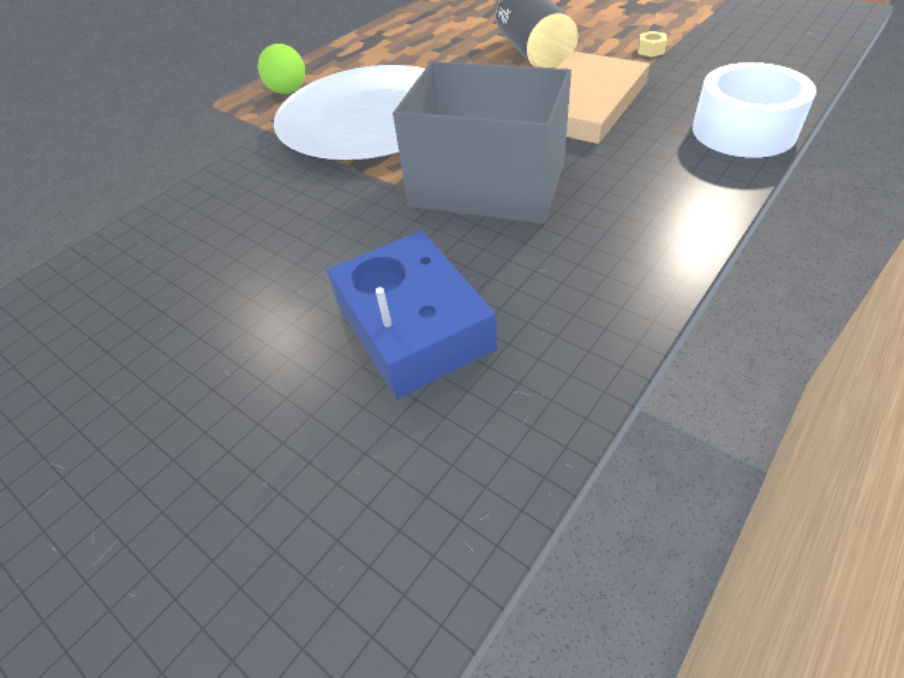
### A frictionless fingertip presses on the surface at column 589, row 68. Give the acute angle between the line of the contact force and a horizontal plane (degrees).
about 90 deg

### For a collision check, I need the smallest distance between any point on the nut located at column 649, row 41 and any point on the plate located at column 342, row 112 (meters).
about 0.244 m

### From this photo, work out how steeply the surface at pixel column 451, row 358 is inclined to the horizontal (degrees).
about 90 deg

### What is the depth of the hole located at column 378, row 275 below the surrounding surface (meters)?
about 0.016 m

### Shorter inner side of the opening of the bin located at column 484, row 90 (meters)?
about 0.093 m

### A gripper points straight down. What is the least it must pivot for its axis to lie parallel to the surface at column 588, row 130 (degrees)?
about 0 deg

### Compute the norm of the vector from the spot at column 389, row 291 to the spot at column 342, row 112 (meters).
about 0.361 m

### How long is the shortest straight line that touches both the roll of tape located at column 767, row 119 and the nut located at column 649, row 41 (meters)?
about 0.143 m

